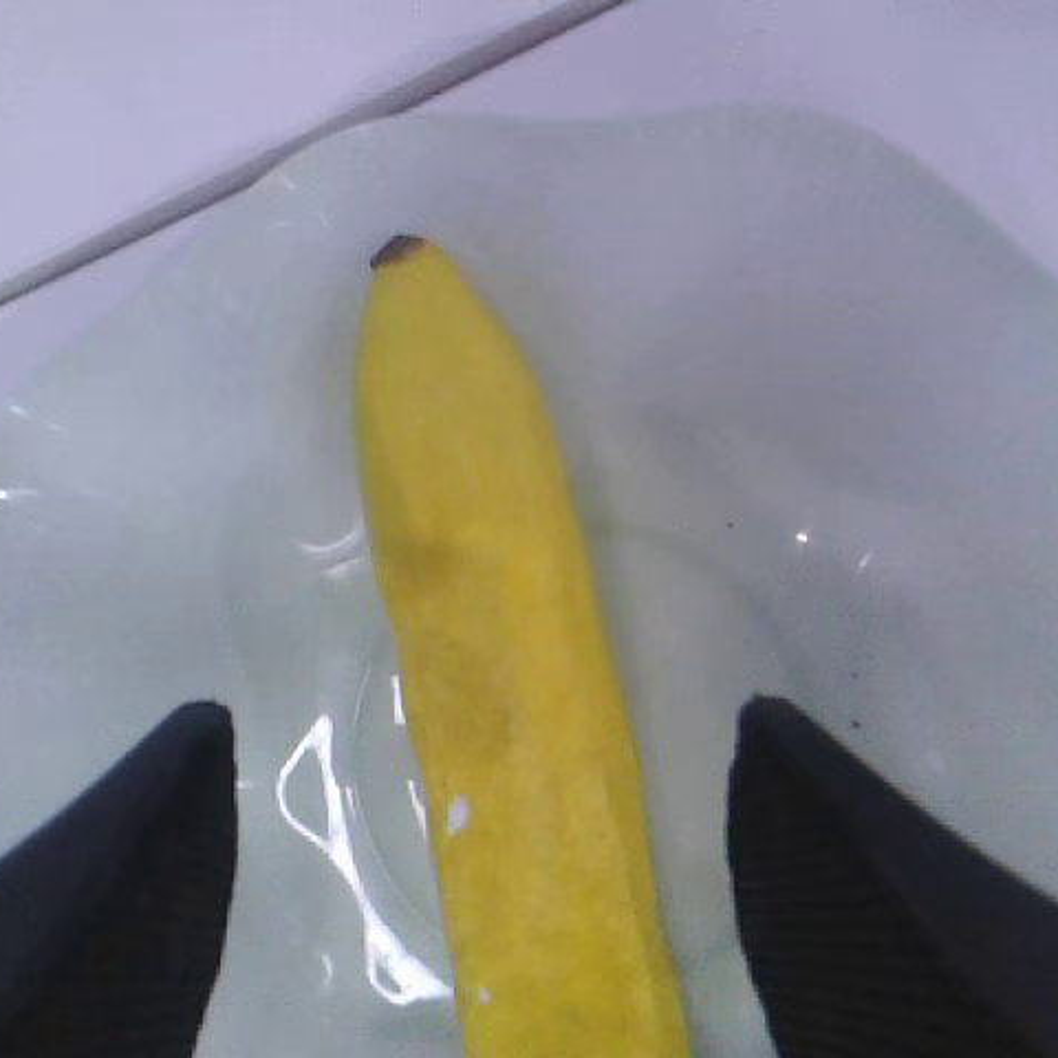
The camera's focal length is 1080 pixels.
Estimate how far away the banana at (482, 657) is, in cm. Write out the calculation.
Physical span: about 3.5 cm
Edge pixels: (402, 673), (604, 635)
Apparent span = sqrt((604 - 402)^2 + (673 - 635)^2) = 206 px
Distance from the camera = focal length * physical span / apparent span = 1080 * 3.5 / 206 = 18.3 cm
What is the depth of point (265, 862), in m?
0.207
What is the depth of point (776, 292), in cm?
18.0
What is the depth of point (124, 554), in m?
0.185
